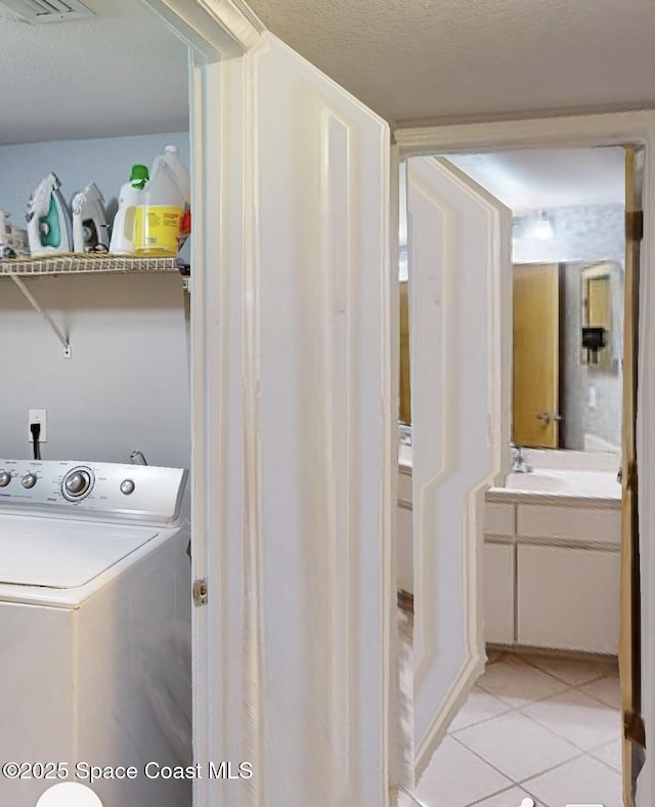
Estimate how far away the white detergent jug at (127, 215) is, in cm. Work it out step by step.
Edges: (138, 164), (119, 255)
Real size parallel to the image plane: about 26.9 cm
Apparent size = sqrt((138 - 119)^2 + (255 - 164)^2) = 93 px
Focal length: about 650 px
Distance from the camera = focal length * real size / apparent size = 650 * 26.9 / 93 = 188.0 cm
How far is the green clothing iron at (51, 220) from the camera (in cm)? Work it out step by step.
Edges: (50, 172), (58, 255)
Real size parallel to the image plane: about 25.0 cm
Apparent size = sqrt((58 - 50)^2 + (255 - 172)^2) = 83 px
Distance from the camera = focal length * real size / apparent size = 650 * 25.0 / 83 = 195.8 cm
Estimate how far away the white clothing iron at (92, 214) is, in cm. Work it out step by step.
Edges: (91, 183), (95, 252)
Real size parallel to the image plane: about 20.8 cm
Apparent size = sqrt((95 - 91)^2 + (252 - 183)^2) = 69 px
Distance from the camera = focal length * real size / apparent size = 650 * 20.8 / 69 = 195.9 cm
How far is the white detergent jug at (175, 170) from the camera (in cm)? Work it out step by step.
Edges: (153, 162), (190, 199)
Real size parallel to the image plane: about 15.1 cm
Apparent size = sqrt((190 - 153)^2 + (199 - 162)^2) = 52 px
Distance from the camera = focal length * real size / apparent size = 650 * 15.1 / 52 = 188.8 cm
